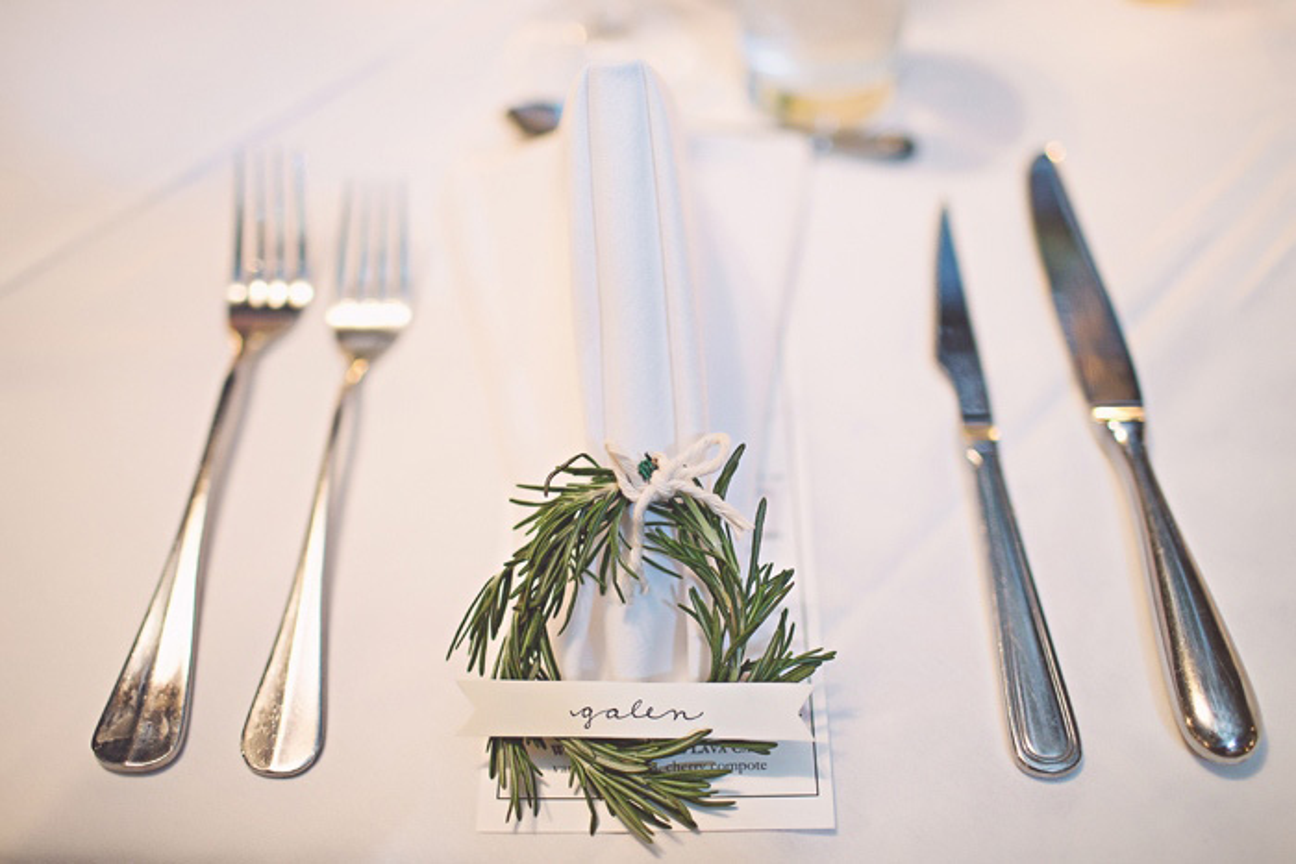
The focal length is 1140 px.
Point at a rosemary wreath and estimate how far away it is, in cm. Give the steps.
Location: (598, 557)
Edges: (617, 816), (647, 457)
Apparent size = √((647 - 617)² + (816 - 457)²) = 360 px
Physical size ≈ 9.2 cm
Distance = focal length × physical size / apparent size = 1140 × 9.2 / 360 = 29.1 cm
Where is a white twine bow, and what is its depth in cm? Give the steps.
Location: (672, 485)
Edges: (628, 500), (728, 456)
Apparent size = √((728 - 628)² + (500 - 456)²) = 109 px
Physical size ≈ 2.7 cm
Distance = focal length × physical size / apparent size = 1140 × 2.7 / 109 = 28.2 cm
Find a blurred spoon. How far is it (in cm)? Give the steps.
Location: (822, 139)
Edges: (508, 113), (915, 147)
Apparent size = √((915 - 508)² + (147 - 113)²) = 408 px
Physical size ≈ 16.1 cm
Distance = focal length × physical size / apparent size = 1140 × 16.1 / 408 = 45.0 cm
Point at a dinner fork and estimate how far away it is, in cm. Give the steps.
Location: (174, 598)
Edges: (130, 770), (291, 160)
Apparent size = √((291 - 130)² + (770 - 160)²) = 631 px
Physical size ≈ 19.0 cm
Distance = focal length × physical size / apparent size = 1140 × 19.0 / 631 = 34.3 cm
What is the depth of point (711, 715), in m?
0.288
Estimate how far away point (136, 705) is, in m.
0.309
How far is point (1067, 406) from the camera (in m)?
0.374
